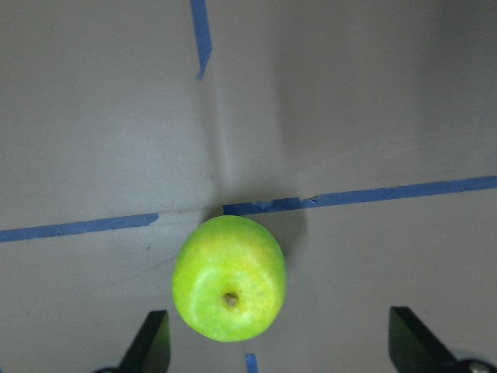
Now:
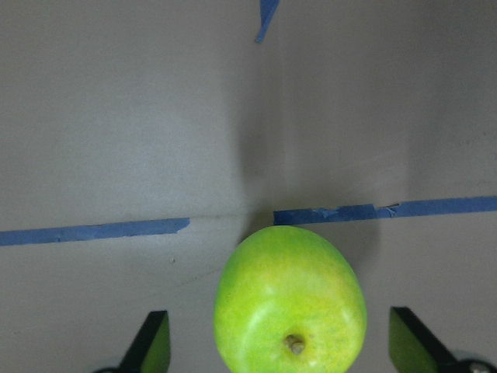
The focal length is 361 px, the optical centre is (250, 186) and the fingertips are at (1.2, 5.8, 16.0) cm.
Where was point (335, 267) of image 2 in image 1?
[257, 241]
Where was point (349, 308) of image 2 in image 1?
[265, 269]
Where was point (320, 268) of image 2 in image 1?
[244, 241]
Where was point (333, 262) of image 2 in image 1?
[257, 238]
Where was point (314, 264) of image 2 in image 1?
[239, 238]
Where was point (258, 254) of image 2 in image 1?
[202, 233]
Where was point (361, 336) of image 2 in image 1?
[278, 291]
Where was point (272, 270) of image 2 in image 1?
[209, 243]
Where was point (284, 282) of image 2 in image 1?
[217, 252]
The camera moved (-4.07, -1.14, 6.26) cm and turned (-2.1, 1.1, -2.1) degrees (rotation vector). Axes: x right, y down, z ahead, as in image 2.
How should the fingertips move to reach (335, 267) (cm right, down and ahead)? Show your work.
In image 1: (257, 241)
Lens distortion: small
With the camera's turn undone = (257, 241) rotated by (2.1, -1.1, 2.1) degrees = (248, 228)
Shift in x = 248 - 335 = -87 px
Pixels from centre = 248 - 250 = -2 px
Depth = (focal length × move right - pixels from centre × move ahead) / shift = (361 × (-4.07) - (-2) × 6.26) / (-87) = (-1469.27 - (-12.52)) / (-87) = -1456.75 / (-87) = 16.7 cm
Right of the camera = (x - centre x) × depth / focal length = (335 - 250) × 16.7 / 361 = 3.9 cm
Down from the camera = (y - centre y) × depth / focal length = (267 - 186) × 16.7 / 361 = 3.7 cm
From the fingertips = (right, down, depth) - fingertips = (3.9, 3.7, 16.7) - (1.2, 5.8, 16.0) = (2.7, -2.1, 0.7) cm
Between the fingers? no
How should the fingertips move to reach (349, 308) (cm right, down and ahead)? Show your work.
In image 1: (265, 269)
Lens distortion: small
With the camera's turn undone = (265, 269) rotated by (2.1, -1.1, 2.1) degrees = (255, 256)
Shift in x = 255 - 349 = -94 px
Pixels from centre = 255 - 250 = 5 px
Depth = (focal length × move right - pixels from centre × move ahead) / shift = (361 × (-4.07) - 5 × 6.26) / (-94) = (-1469.27 - 31.3) / (-94) = -1500.57 / (-94) = 16.0 cm
Right of the camera = (x - centre x) × depth / focal length = (349 - 250) × 16.0 / 361 = 4.4 cm
Down from the camera = (y - centre y) × depth / focal length = (308 - 186) × 16.0 / 361 = 5.4 cm
From the fingertips = (right, down, depth) - fingertips = (4.4, 5.4, 16.0) - (1.2, 5.8, 16.0) = (3.2, -0.4, 0.0) cm
Between the fingers? maybe
